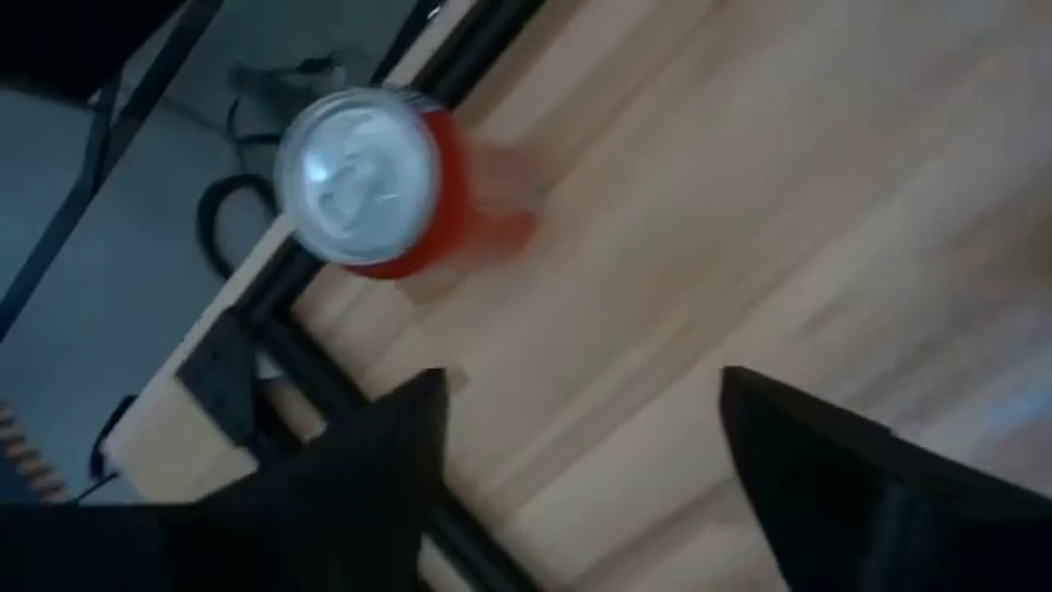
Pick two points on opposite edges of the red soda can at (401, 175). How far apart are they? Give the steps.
Real span ~ 5.7 cm
Edges: (382, 89), (423, 268)
Apparent span = sqrt((423 - 382)**2 + (268 - 89)**2) = 184 px
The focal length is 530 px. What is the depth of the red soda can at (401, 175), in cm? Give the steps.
Distance from the camera = focal length * real span / apparent span = 530 * 5.7 / 184 = 16.4 cm
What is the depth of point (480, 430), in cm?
29.8
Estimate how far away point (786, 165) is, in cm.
24.6
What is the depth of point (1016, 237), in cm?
22.7
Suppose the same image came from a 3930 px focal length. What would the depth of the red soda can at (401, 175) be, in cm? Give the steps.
Distance from the camera = focal length * real span / apparent span = 3930 * 5.7 / 184 = 121.7 cm
